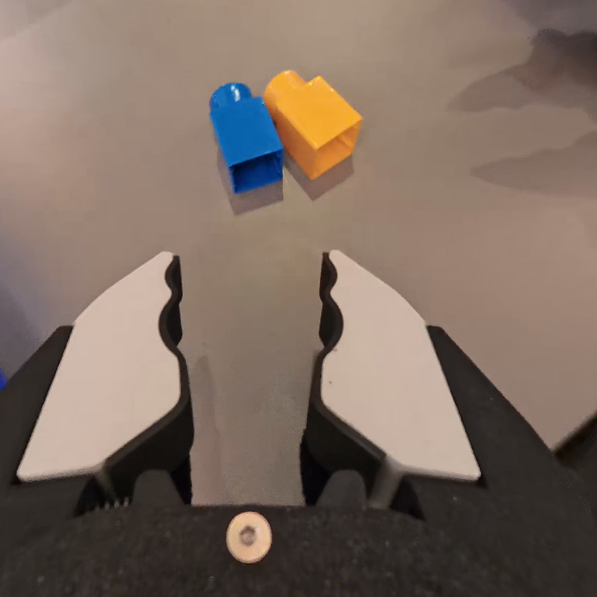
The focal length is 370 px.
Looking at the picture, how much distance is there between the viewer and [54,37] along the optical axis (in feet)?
0.790

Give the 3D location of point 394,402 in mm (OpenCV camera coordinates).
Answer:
(18, 20, 76)

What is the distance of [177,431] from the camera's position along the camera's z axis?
0.229ft

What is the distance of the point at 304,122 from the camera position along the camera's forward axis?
0.642 ft

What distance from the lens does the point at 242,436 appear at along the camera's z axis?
0.188 meters

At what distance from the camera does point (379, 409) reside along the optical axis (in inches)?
2.91

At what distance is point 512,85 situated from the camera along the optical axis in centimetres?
24.4

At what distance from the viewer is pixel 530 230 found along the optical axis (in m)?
0.222

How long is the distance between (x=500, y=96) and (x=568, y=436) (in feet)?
0.650

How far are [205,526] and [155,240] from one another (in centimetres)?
18.8

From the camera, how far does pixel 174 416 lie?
2.67 inches

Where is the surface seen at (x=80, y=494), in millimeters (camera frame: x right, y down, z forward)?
(-34, 31, 55)

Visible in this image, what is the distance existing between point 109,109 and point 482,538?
28.2 centimetres

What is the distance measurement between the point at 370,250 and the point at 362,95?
0.107 metres

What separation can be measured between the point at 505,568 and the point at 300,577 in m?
0.029

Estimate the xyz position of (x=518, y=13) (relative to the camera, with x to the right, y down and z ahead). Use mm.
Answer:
(145, -192, 258)

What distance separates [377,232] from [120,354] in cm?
17.0

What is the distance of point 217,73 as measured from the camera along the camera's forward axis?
0.239 metres
